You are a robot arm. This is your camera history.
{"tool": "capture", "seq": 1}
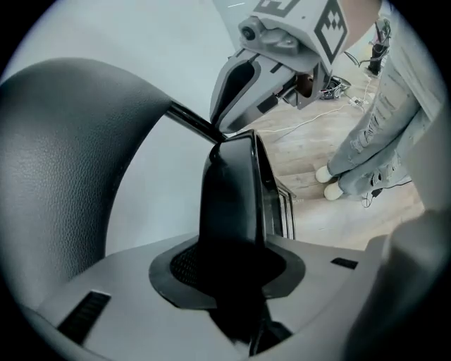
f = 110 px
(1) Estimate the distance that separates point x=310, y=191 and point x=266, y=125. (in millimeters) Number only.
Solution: 670
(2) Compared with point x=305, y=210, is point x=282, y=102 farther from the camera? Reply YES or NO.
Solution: YES
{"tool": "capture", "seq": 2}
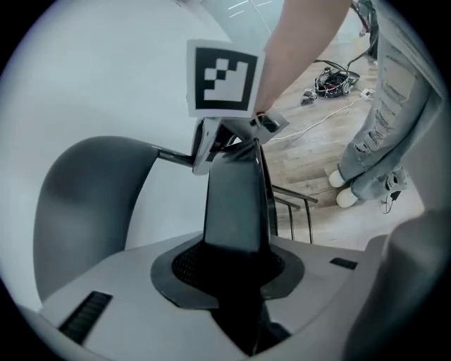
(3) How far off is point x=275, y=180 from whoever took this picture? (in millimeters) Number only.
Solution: 730
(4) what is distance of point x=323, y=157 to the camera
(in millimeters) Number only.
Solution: 583
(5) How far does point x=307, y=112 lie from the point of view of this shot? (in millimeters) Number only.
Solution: 765
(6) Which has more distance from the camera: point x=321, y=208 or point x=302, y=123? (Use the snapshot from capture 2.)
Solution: point x=302, y=123
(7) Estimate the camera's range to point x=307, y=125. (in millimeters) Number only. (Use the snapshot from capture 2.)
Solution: 722
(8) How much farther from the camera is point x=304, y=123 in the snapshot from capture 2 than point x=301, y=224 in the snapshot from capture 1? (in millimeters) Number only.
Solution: 196
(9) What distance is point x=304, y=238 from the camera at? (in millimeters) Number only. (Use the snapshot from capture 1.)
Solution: 520
